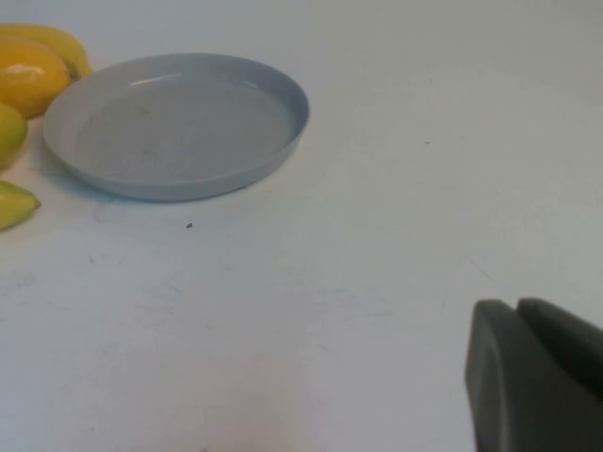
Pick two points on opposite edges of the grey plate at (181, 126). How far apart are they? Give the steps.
Real size: about 18.7 cm
Opposite edges: (43, 127), (304, 127)
Apparent size = 304 - 43 = 261 px
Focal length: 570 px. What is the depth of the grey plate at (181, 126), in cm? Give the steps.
Distance from the camera = focal length * real size / apparent size = 570 * 18.7 / 261 = 40.8 cm
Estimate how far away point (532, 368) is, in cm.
8.7
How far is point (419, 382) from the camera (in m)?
0.277
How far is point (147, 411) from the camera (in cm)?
26.2
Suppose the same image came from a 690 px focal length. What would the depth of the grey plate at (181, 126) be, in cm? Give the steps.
Distance from the camera = focal length * real size / apparent size = 690 * 18.7 / 261 = 49.4 cm
